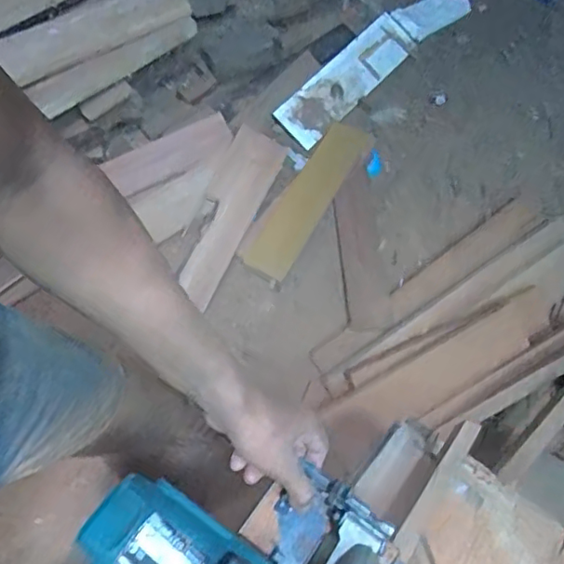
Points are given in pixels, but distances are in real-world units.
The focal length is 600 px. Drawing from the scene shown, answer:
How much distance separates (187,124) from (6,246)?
120.6 cm

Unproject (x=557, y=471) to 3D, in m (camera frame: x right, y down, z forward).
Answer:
(0.504, 0.347, 1.099)

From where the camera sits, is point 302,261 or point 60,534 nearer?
point 60,534

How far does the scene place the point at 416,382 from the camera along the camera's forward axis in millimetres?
1214

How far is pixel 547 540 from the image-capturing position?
663mm

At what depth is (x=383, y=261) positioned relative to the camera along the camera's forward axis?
1404 mm

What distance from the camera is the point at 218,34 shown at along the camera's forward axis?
1571 millimetres

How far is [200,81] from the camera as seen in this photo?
156.5cm

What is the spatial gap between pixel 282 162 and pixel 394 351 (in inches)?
21.77

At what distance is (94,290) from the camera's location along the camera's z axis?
1.459ft

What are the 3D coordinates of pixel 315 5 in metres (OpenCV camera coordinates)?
(0.096, -0.779, 1.687)

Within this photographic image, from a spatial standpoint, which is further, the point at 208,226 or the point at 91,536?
the point at 208,226

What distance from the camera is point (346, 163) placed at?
1.499 m

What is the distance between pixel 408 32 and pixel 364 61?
159mm

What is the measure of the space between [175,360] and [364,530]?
22.4cm

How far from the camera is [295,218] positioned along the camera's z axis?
150.3 centimetres

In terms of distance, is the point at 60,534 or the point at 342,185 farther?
the point at 342,185

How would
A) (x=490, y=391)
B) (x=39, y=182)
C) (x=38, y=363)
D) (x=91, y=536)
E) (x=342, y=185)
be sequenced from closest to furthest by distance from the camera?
(x=39, y=182) < (x=91, y=536) < (x=38, y=363) < (x=490, y=391) < (x=342, y=185)

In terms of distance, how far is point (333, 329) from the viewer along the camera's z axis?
1374 mm

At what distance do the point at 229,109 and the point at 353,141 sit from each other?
1.085 feet

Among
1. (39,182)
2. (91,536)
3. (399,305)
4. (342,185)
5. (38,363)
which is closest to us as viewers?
(39,182)

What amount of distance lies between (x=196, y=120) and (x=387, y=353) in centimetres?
77.1

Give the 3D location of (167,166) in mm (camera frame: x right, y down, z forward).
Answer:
(-289, -291, 1507)
